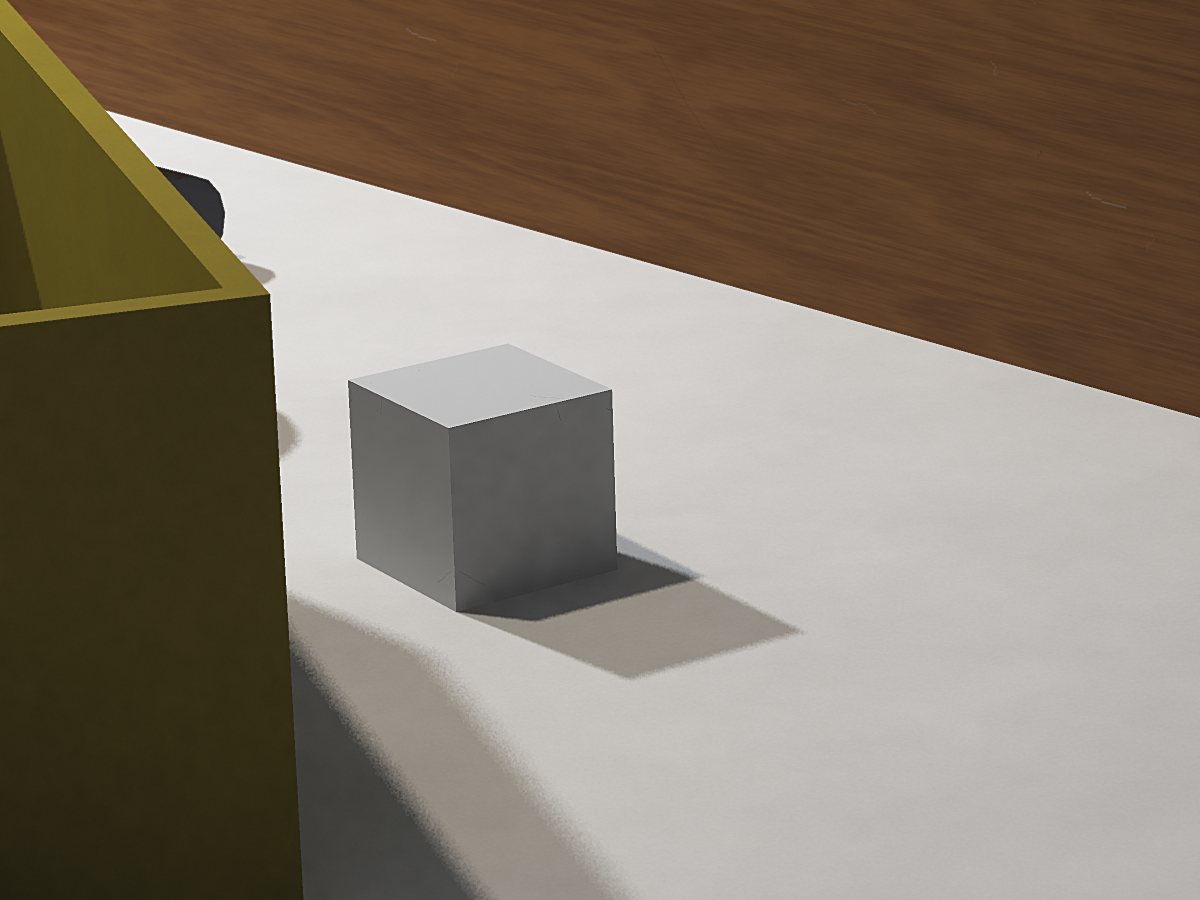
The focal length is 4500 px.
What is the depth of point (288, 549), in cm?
101.1
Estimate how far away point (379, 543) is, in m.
0.994
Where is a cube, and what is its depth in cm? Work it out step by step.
Position in the image: (483, 475)
Opposite edges: (353, 483), (614, 471)
Span in the image = √((614 − 353)² + (483 − 471)²) = 261 px
Actual span ≈ 5.9 cm
Depth = focal length × actual span / span in the image = 4500 × 5.9 / 261 = 101.7 cm
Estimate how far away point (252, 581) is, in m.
0.802
